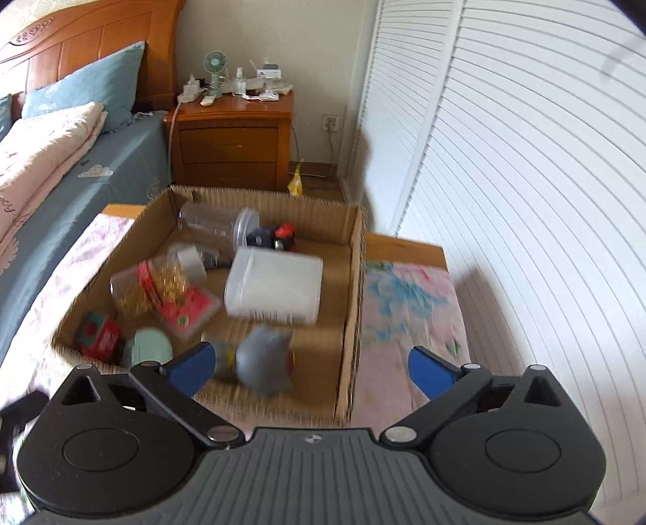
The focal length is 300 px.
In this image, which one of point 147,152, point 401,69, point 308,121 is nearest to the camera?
point 401,69

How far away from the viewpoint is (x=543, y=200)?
0.971 feet

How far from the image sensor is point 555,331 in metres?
0.278

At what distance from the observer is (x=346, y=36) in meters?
1.007

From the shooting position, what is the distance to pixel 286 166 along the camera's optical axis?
1100 mm

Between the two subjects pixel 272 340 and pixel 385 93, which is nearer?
pixel 272 340

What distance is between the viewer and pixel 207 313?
0.896 ft

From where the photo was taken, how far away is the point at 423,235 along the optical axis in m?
0.663

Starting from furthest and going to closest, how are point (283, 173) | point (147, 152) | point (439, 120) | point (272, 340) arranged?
point (283, 173)
point (147, 152)
point (439, 120)
point (272, 340)

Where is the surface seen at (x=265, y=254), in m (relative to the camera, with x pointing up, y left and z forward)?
(0.021, 0.044, 0.275)

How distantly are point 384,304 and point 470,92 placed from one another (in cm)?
42.9

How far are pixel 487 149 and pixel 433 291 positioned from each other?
0.883 ft

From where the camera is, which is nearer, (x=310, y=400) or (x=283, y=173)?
(x=310, y=400)

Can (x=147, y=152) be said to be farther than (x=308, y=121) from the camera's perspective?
No

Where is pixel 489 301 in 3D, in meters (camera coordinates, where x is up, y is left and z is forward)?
(-0.038, -0.282, 0.423)

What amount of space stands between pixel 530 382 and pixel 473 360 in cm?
45.6

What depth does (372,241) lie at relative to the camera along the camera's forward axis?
40.7 centimetres

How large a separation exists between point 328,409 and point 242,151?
101.9 cm

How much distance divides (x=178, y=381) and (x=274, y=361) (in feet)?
0.442

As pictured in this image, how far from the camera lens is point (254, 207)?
34.8 cm

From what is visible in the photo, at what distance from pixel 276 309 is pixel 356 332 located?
0.247 ft

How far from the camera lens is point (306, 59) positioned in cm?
108.2

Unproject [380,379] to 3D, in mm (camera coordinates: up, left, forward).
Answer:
(-98, -64, 273)
